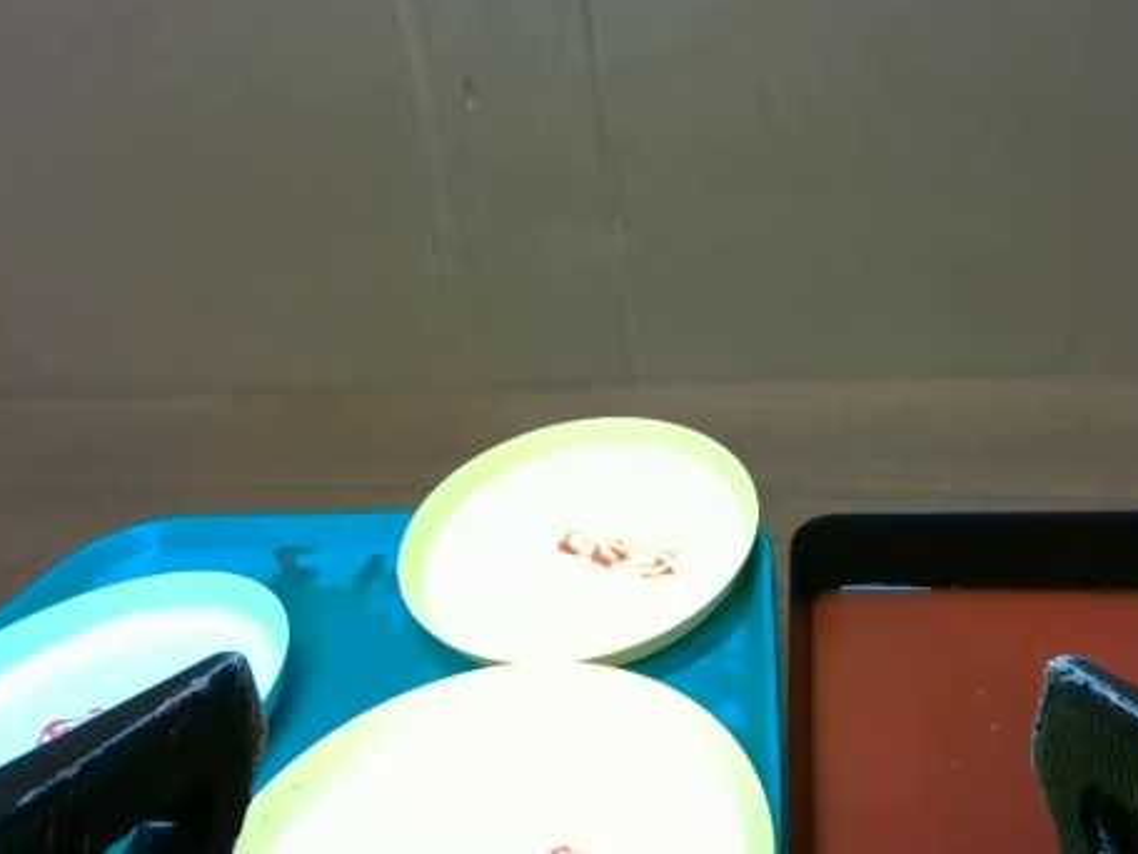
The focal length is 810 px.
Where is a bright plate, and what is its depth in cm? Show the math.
Location: (527, 757)
Endpoints: (298, 759), (744, 759)
Span in pixels = 744 - 298 = 446 px
Physical span ~ 16.6 cm
Distance = focal length * physical span / span in pixels = 810 * 16.6 / 446 = 30.1 cm
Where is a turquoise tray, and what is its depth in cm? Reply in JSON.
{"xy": [320, 555], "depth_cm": 47.2}
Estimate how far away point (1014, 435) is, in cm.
51.0
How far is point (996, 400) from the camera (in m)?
0.556
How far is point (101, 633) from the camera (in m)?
0.413
